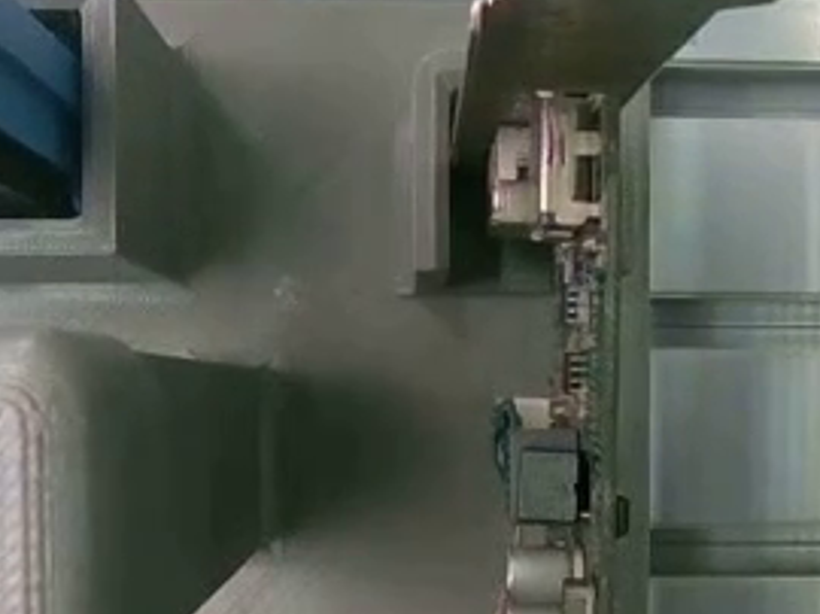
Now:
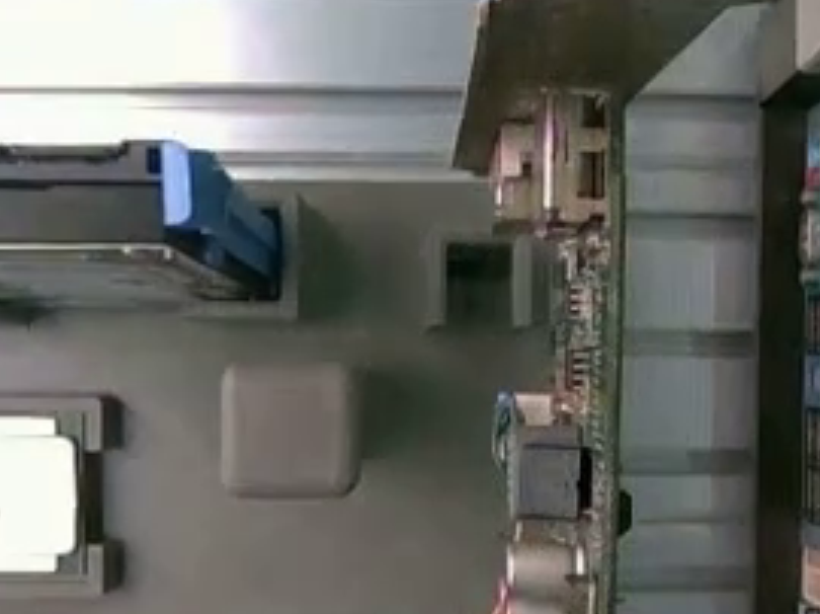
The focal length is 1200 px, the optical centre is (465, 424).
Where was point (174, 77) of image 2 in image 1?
out of view
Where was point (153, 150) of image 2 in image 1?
out of view
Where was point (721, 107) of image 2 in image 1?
out of view
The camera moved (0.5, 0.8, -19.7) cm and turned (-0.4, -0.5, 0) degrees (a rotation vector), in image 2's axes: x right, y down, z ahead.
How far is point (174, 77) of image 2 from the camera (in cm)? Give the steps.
In image 1: out of view, so can't triangulate
Depth by eye ≈ 39.8 cm
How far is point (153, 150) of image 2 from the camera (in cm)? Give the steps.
In image 1: out of view, so can't triangulate
Depth by eye ≈ 24.6 cm
